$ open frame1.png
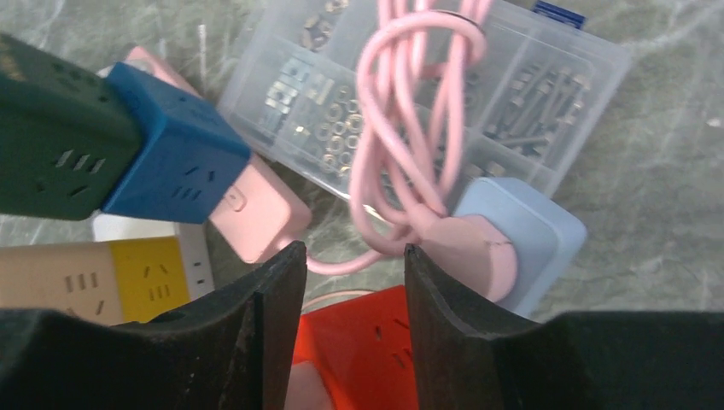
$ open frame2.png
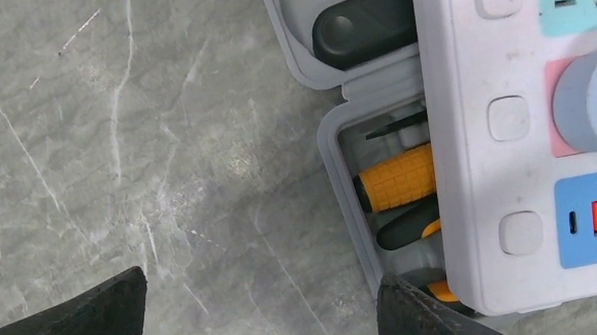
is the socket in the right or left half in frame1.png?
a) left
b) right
a) left
